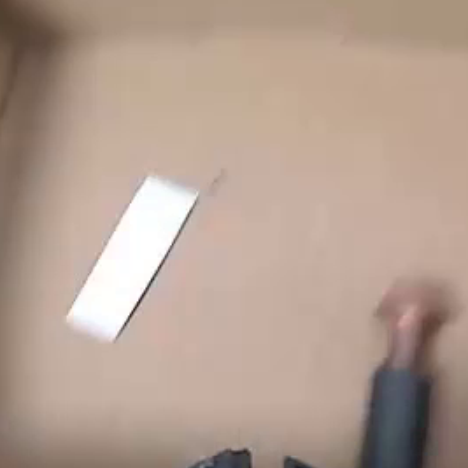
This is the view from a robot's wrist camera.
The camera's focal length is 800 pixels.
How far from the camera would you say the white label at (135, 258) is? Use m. That's 0.243 metres.
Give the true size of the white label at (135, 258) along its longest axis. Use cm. I'd put the white label at (135, 258) at 5.5 centimetres.
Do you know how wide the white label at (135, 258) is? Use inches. About 0.7 inches, judging by the image.
